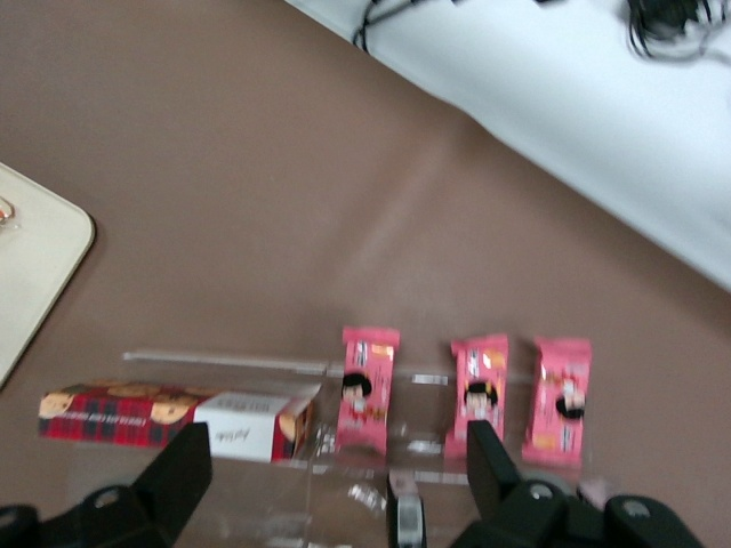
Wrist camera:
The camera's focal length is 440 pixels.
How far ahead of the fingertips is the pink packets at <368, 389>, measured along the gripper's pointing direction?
The pink packets at <368, 389> is 27.0 cm ahead.
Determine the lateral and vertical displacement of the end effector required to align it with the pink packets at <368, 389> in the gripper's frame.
Move the gripper 0.6 cm right and 9.6 cm down.
